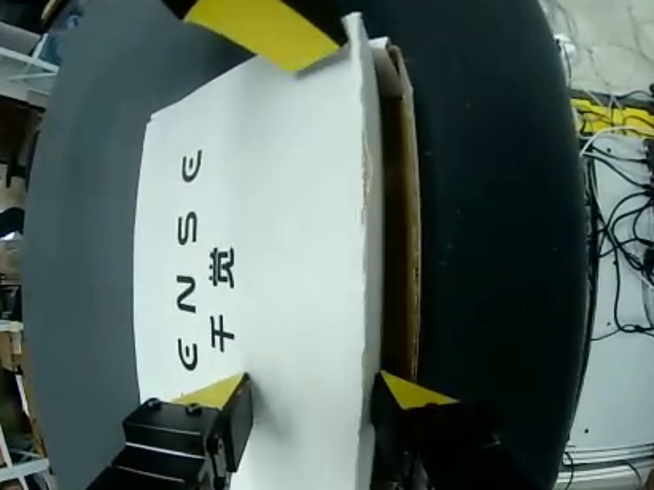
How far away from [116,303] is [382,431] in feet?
0.821

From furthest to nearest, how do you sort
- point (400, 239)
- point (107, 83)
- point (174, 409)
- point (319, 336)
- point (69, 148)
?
point (69, 148) > point (107, 83) > point (400, 239) > point (319, 336) > point (174, 409)

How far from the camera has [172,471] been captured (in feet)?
0.183

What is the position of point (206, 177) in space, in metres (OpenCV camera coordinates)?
(-0.052, -0.030, 0.137)

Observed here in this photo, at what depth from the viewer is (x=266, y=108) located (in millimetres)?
119

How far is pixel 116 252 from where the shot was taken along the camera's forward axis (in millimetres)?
247

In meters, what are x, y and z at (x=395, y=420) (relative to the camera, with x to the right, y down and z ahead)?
(0.020, 0.049, 0.084)

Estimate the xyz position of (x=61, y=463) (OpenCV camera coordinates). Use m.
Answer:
(-0.454, 0.372, 0.341)

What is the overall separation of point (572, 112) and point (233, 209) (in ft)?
0.523

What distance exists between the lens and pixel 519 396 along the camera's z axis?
118mm

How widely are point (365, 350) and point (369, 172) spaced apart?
0.174 feet

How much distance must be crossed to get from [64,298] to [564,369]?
453mm

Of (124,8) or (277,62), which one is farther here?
(124,8)

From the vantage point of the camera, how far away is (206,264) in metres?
0.133

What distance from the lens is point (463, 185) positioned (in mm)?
136

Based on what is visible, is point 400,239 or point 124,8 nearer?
point 400,239

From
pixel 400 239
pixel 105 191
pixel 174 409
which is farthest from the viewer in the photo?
pixel 105 191

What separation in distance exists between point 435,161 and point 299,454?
0.432 ft

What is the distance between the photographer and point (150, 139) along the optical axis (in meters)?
0.171

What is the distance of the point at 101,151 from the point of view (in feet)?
0.917

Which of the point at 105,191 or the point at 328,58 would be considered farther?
the point at 105,191

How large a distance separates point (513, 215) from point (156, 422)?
0.148m

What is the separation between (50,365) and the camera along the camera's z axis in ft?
1.085
